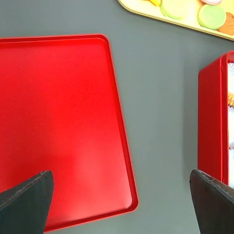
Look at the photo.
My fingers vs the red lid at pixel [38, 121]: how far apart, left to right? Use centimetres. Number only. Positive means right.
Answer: -10.6
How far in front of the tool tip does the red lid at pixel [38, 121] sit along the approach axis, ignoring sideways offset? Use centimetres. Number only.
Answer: 13.7
